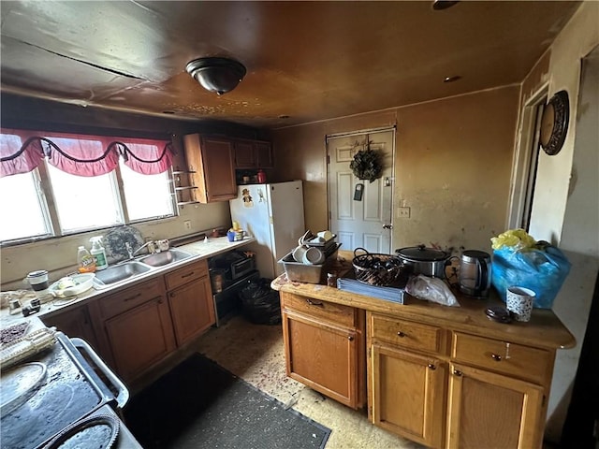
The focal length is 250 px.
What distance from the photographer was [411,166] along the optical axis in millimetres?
2789

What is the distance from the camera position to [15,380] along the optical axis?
961mm

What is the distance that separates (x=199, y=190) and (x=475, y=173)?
286 cm

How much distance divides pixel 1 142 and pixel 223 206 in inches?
76.9

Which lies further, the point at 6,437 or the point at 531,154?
the point at 531,154

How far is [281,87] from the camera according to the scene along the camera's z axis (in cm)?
186

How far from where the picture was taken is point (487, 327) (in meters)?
1.07

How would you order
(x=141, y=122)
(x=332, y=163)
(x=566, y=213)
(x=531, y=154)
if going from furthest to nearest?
(x=332, y=163)
(x=141, y=122)
(x=531, y=154)
(x=566, y=213)

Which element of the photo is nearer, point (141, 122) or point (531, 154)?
point (531, 154)

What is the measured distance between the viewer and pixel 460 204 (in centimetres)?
261

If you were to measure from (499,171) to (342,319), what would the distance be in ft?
7.08

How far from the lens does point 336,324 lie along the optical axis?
148 cm

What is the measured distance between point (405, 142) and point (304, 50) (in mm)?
1841

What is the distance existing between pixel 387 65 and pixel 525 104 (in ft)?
4.36

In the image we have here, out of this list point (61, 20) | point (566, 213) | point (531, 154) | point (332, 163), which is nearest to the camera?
point (61, 20)

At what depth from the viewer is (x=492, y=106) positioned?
2328mm

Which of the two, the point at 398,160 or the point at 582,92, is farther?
the point at 398,160

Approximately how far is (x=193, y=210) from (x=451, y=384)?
2831 mm

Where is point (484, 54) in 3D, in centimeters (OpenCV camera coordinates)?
(111, -102, 153)

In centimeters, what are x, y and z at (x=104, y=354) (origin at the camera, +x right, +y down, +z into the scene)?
(-139, 93, 181)

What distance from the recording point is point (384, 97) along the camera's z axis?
7.69 feet

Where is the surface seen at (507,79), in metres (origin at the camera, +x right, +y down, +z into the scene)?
(1.68, -1.17, 2.05)

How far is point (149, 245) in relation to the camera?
2.50 m
